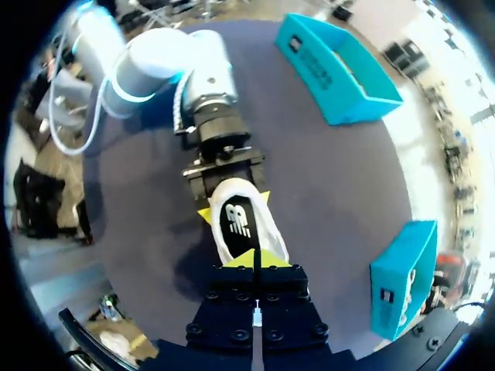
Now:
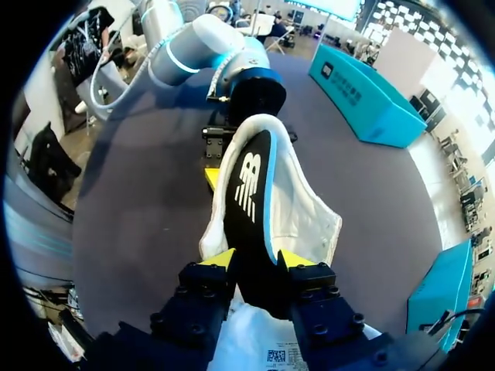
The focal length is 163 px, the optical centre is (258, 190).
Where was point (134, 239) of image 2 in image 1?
[159, 261]
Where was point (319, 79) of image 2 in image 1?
[286, 51]
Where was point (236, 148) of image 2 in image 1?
[217, 209]
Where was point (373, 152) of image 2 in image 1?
[342, 134]
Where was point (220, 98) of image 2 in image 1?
[187, 130]
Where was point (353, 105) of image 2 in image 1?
[323, 89]
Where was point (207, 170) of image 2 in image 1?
[199, 211]
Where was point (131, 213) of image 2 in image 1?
[149, 243]
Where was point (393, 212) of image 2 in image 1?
[356, 193]
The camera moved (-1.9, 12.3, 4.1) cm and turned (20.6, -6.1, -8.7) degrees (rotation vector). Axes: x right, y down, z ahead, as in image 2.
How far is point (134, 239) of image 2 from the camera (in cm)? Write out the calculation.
Same point in image 1: (159, 261)
Lens distortion: too large to triangulate
Estimated depth: about 17.0 cm
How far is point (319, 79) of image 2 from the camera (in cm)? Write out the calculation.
Same point in image 1: (286, 51)
Lens distortion: too large to triangulate
Estimated depth: about 43.3 cm
